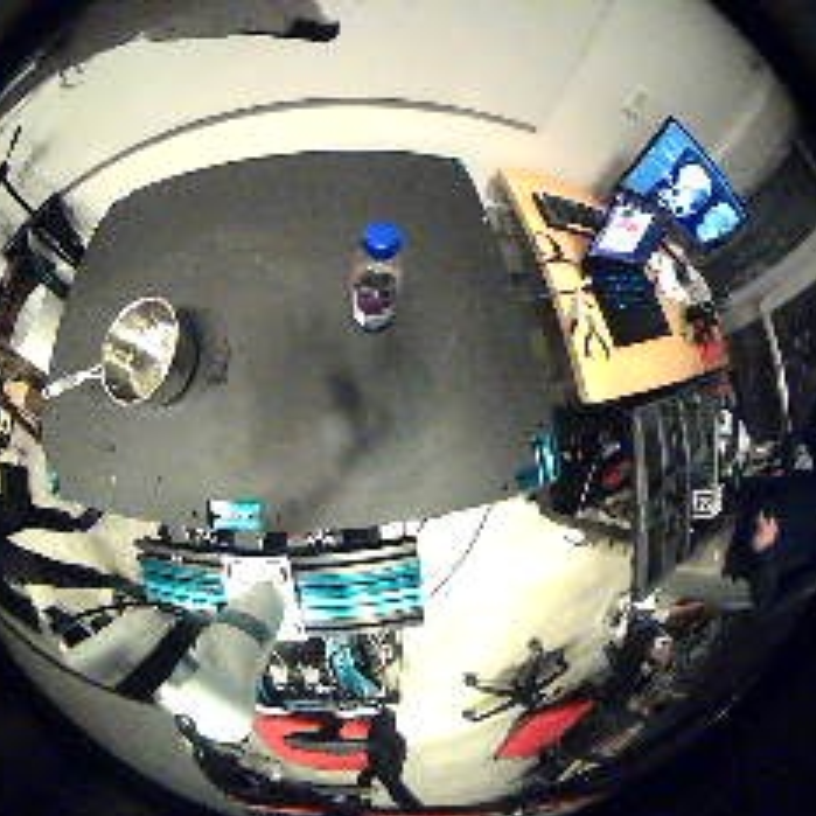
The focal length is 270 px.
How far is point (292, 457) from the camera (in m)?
0.371
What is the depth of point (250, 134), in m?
0.557
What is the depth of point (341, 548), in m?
0.420
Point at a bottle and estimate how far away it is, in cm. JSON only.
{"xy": [376, 271], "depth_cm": 30.6}
